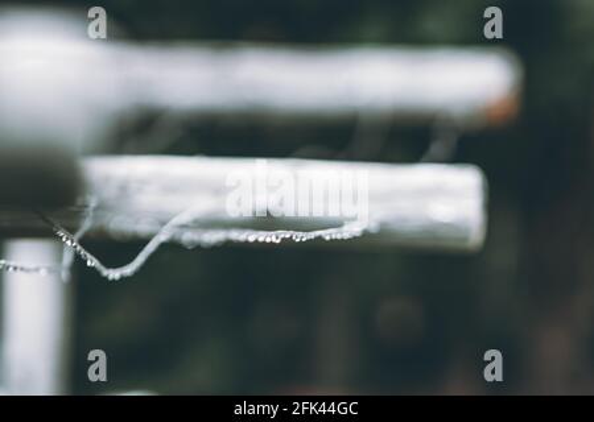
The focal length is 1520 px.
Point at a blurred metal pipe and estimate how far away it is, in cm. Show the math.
Position in the image: (203, 180)
Opposite edges: (89, 187), (485, 207)
Size in pixels = √((485 − 89)² + (207 − 187)²) = 397 px
Actual size ≈ 13.0 cm
Depth = focal length × actual size / size in pixels = 1520 × 13.0 / 397 = 49.8 cm
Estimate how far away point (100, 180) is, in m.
0.47
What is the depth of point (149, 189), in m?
0.48
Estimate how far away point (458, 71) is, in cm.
60.2
